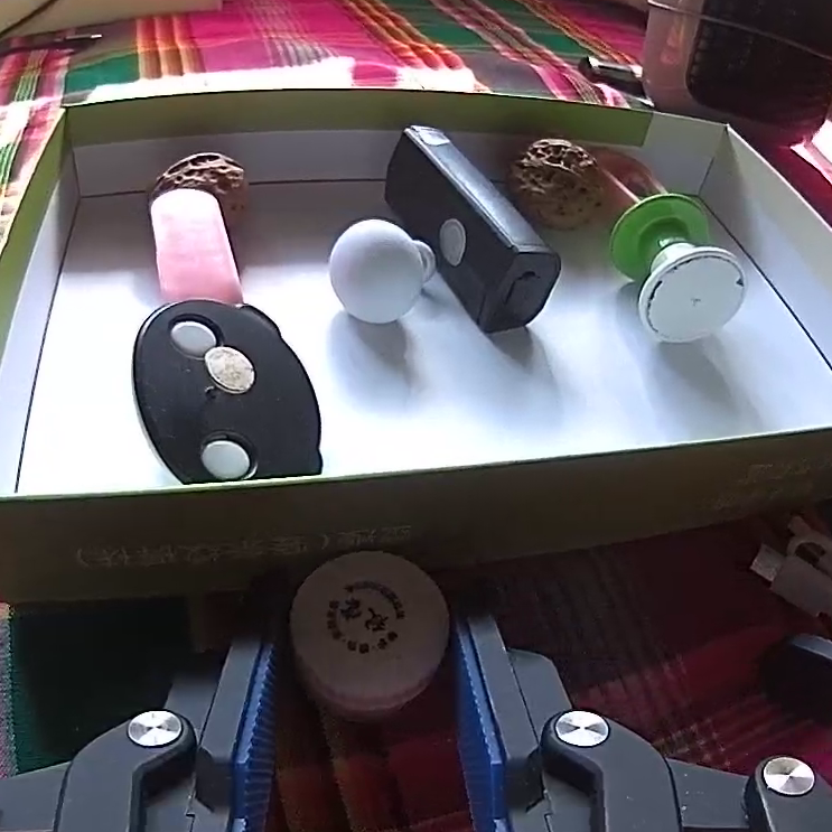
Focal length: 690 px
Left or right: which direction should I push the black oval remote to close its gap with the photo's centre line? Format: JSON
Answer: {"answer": "right"}
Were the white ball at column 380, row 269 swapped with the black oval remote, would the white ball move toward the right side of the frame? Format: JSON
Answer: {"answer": "no"}
